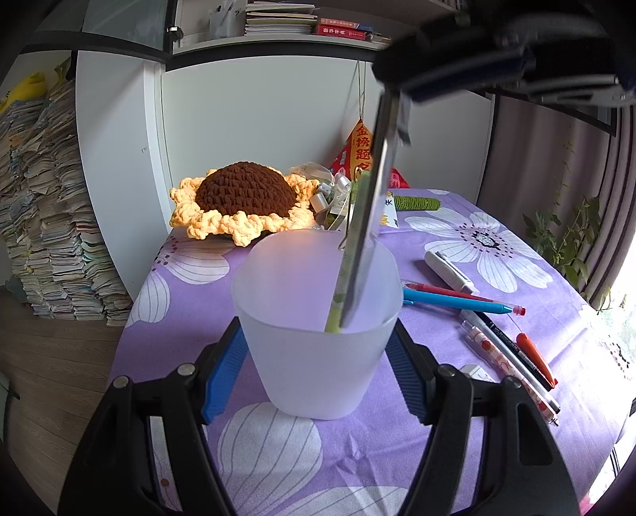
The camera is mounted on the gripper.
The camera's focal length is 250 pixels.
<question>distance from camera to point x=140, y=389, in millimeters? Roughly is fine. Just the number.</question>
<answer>63</answer>
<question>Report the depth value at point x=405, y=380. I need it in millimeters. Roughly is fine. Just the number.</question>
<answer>85</answer>
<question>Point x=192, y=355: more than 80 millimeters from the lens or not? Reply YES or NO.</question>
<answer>YES</answer>
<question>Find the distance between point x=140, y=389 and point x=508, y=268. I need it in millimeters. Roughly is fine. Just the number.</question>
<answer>395</answer>
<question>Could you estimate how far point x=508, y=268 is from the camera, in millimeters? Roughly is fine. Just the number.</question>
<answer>270</answer>
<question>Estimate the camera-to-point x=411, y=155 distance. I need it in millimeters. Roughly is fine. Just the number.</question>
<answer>668</answer>
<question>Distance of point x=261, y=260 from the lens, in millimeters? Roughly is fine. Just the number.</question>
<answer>115</answer>
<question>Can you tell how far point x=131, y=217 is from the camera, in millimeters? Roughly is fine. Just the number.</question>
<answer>501</answer>
